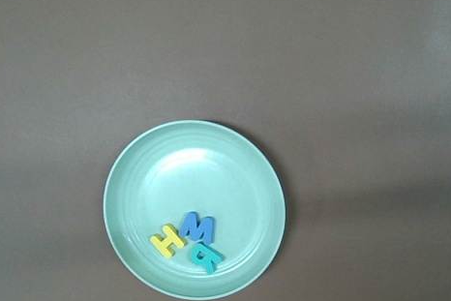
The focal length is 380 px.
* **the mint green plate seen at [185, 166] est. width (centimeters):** 19.9
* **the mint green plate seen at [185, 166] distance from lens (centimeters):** 41.9
